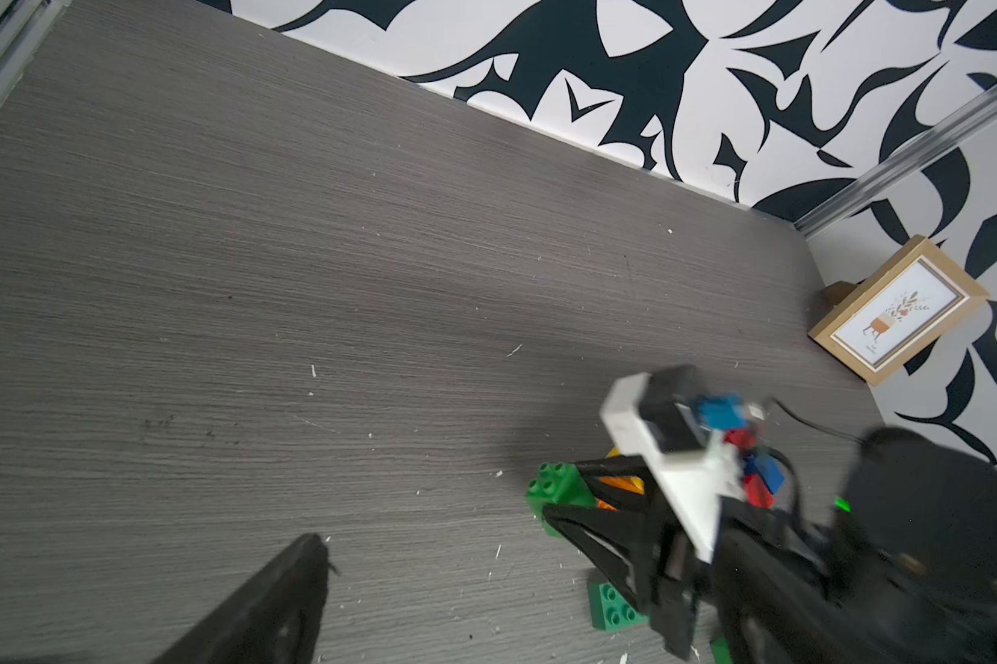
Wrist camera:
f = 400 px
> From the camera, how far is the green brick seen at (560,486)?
approx. 281mm
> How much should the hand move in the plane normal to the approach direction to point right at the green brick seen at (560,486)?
right by 33mm / down by 129mm
